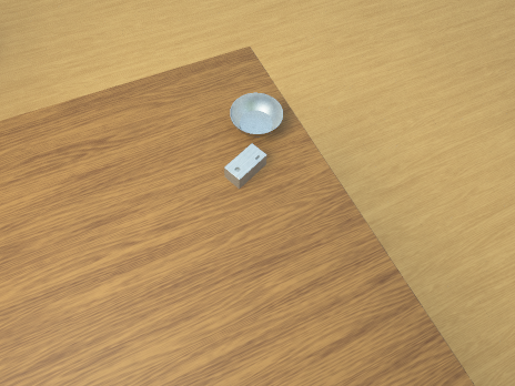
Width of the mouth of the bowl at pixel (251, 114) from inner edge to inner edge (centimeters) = 10.3
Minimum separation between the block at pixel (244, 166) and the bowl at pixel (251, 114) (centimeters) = 2.0
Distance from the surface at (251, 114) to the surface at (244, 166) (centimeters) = 15.1
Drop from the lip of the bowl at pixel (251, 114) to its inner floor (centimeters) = 3.3
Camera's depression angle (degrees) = 62
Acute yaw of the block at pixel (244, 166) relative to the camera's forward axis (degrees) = 39
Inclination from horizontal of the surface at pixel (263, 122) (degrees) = 0
